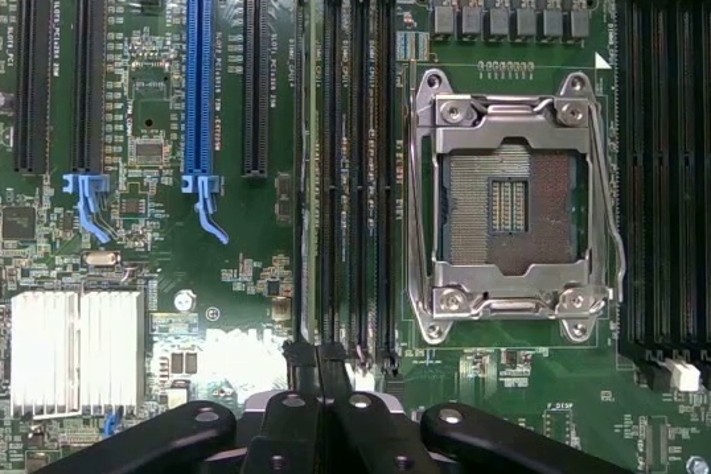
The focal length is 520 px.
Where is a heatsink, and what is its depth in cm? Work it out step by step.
Location: (75, 345)
Endpoints: (11, 355), (143, 355)
Apparent size = 143 - 11 = 132 px
Actual size: about 4.6 cm
Distance from the camera = focal length * actual size / apparent size = 520 * 4.6 / 132 = 18.1 cm
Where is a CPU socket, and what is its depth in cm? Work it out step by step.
Location: (513, 233)
Endpoints: (515, 97), (515, 318)
Apparent size = 318 - 97 = 221 px
Actual size: about 8.3 cm
Distance from the camera = focal length * actual size / apparent size = 520 * 8.3 / 221 = 19.5 cm
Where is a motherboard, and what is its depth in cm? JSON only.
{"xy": [222, 104], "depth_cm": 19.6}
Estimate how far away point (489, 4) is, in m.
0.200
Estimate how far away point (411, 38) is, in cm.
19.9
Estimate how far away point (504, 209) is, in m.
0.196
